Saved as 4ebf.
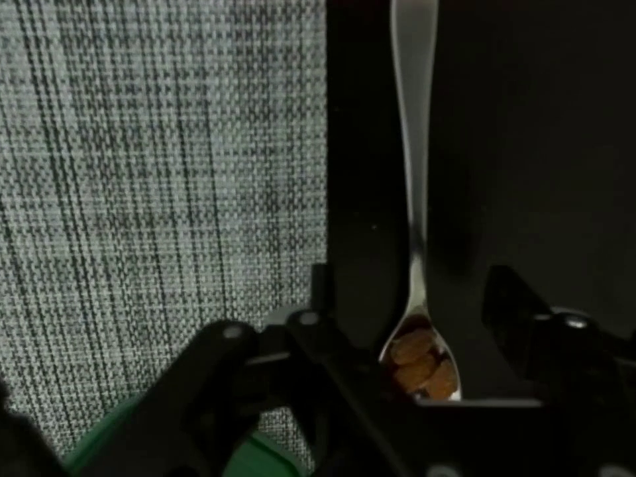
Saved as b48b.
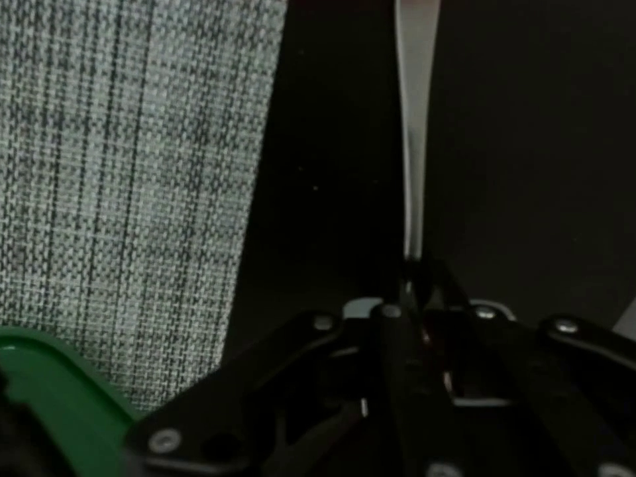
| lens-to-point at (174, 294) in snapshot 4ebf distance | 17 centimeters. |
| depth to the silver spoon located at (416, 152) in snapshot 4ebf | 16 centimeters. |
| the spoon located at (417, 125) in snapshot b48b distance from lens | 16 centimeters. |
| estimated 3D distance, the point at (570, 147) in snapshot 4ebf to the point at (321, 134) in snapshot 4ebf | 9 centimeters. |
